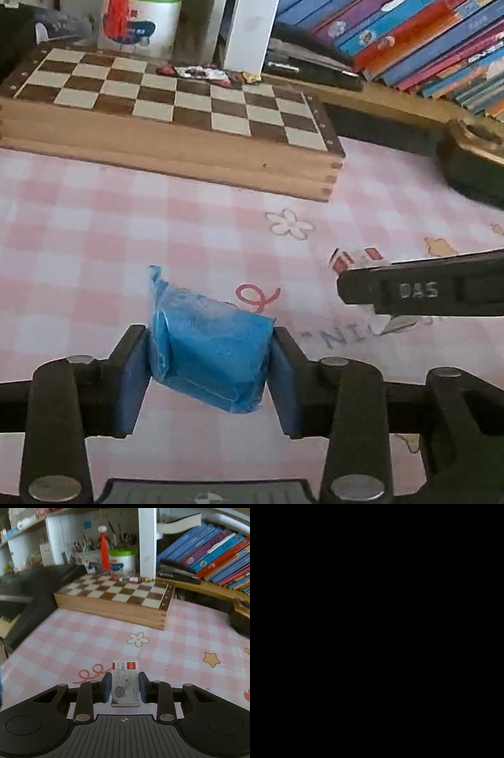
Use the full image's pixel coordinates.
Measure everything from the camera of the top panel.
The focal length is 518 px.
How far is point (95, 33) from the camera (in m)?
0.606
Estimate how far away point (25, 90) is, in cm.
38.2
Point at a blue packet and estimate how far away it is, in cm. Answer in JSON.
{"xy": [207, 353], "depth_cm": 13.0}
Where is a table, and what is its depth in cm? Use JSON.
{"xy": [58, 227], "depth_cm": 33.1}
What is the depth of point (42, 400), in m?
0.082
